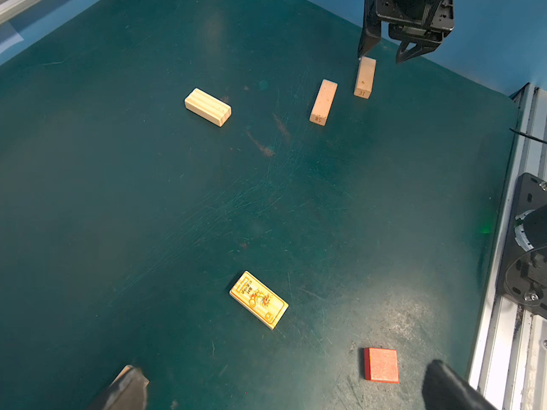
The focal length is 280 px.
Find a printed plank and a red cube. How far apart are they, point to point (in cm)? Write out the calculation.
Printed plank: at (258, 299), depth ~ 30.6 cm
Red cube: at (381, 364), depth ~ 29.7 cm
Gap across the image ~ 14.3 cm
Depth gap = 30.6 - 29.7 = 0.9 cm
Distance = sqrt(gap across the image**2 + depth gap**2) = sqrt(14.3**2 + 0.9**2) = 14.3 cm
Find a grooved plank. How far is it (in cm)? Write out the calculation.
Location: (207, 107)
Edge pixels: (188, 96), (228, 118)
Size in the image = sqrt((228 - 188)**2 + (118 - 96)**2) = 46 px
Physical size ~ 6.6 cm
Distance = focal length * physical size / size in the image = 280 * 6.6 / 46 = 40.2 cm
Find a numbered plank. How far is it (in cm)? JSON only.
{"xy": [322, 103], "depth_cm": 42.9}
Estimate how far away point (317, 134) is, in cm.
42.5
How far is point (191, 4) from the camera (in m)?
0.51
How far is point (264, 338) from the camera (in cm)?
30.5
